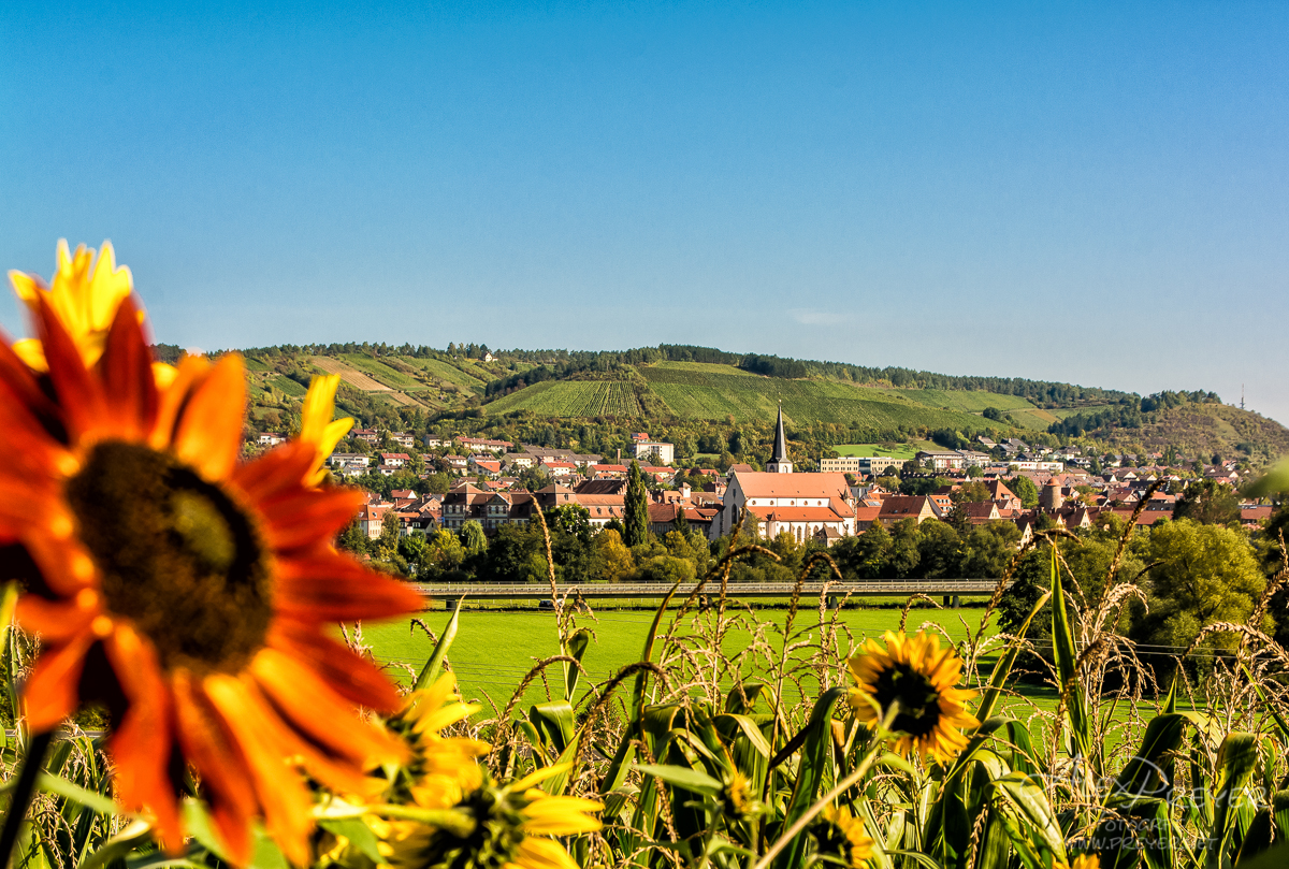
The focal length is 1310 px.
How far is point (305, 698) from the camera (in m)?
0.314
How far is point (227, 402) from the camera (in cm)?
31.4
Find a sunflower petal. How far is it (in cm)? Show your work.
Pixel: (144, 734)
Opposite edges: (127, 625), (173, 852)
Apparent size = √((173 - 127)² + (852 - 625)²) = 232 px
Real size ≈ 5.5 cm
Depth = focal length · real size / apparent size = 1310 · 5.5 / 232 = 31.1 cm
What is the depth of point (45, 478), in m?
0.313
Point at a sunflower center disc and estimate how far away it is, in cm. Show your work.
Pixel: (173, 558)
Opposite edges: (96, 446), (247, 661)
Apparent size = √((247 - 96)² + (661 - 446)²) = 263 px
Real size ≈ 6.3 cm
Depth = focal length · real size / apparent size = 1310 · 6.3 / 263 = 31.4 cm
